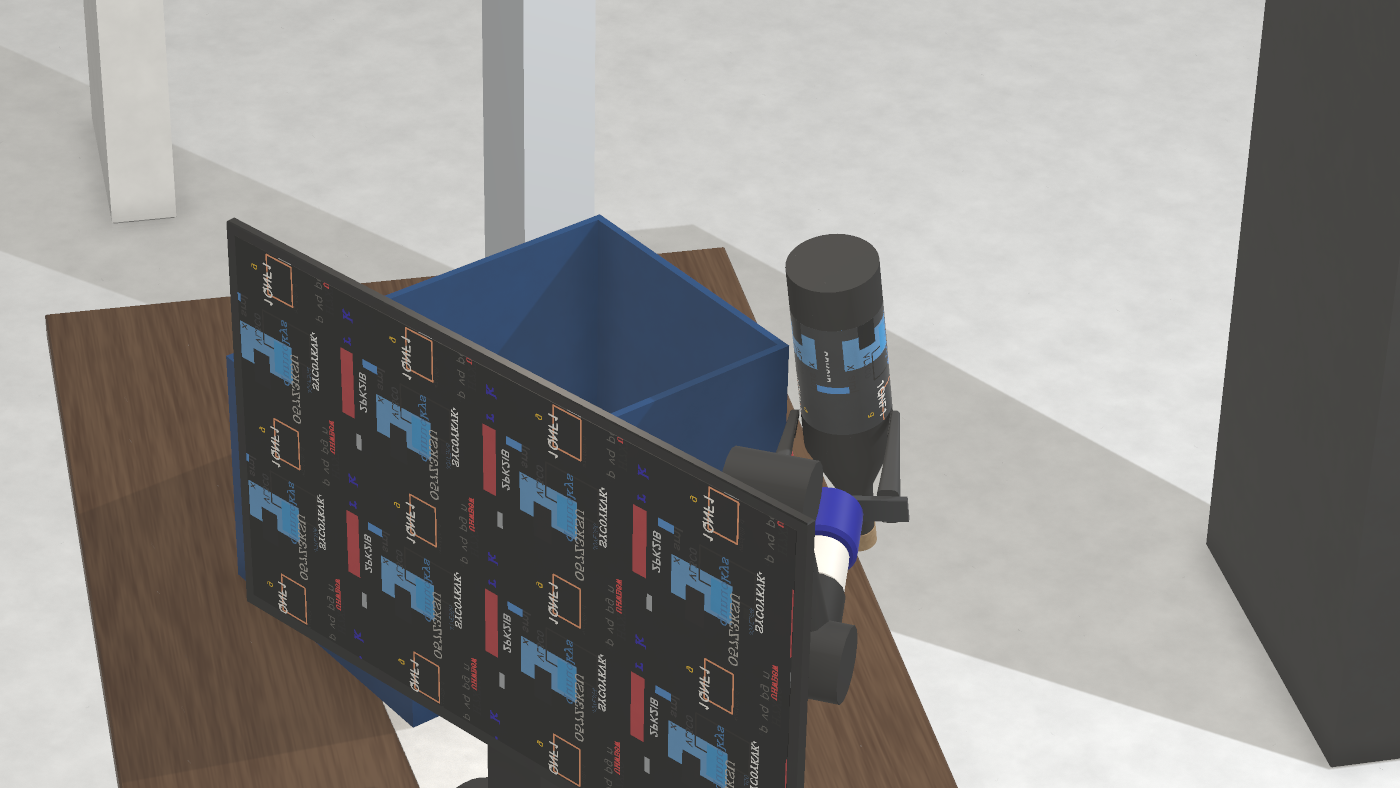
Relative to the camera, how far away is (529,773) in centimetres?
297.0

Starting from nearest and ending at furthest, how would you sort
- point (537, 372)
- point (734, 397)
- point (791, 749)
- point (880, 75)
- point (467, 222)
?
point (791, 749) < point (734, 397) < point (537, 372) < point (467, 222) < point (880, 75)

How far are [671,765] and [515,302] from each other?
70.1cm

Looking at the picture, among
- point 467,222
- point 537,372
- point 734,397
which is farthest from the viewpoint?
point 467,222

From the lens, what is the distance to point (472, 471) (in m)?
2.846

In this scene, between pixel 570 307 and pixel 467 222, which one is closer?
pixel 570 307

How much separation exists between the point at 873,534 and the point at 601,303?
0.322 metres

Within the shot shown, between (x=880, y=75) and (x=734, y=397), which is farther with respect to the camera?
(x=880, y=75)

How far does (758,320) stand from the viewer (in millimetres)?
5342

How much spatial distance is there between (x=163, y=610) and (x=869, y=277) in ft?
2.166

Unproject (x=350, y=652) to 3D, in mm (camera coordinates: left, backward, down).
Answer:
(267, -3049, 197)

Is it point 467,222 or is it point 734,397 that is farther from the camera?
point 467,222

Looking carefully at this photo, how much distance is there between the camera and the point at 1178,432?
16.854ft

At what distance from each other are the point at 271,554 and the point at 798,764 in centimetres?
53.5

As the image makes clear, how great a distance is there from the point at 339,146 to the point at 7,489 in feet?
3.065

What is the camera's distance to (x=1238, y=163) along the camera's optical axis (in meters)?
5.716

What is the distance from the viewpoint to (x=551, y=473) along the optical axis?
9.135ft

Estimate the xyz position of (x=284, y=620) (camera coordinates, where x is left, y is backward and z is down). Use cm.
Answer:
(32.2, -309.3, 17.5)

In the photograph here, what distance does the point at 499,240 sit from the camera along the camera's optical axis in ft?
16.859

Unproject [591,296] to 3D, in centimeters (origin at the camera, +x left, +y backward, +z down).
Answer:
(9.5, -348.1, -8.5)

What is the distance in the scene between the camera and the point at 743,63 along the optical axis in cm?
593.5

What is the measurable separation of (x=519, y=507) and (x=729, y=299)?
3.144ft

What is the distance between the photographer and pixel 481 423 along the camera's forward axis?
2.816 metres
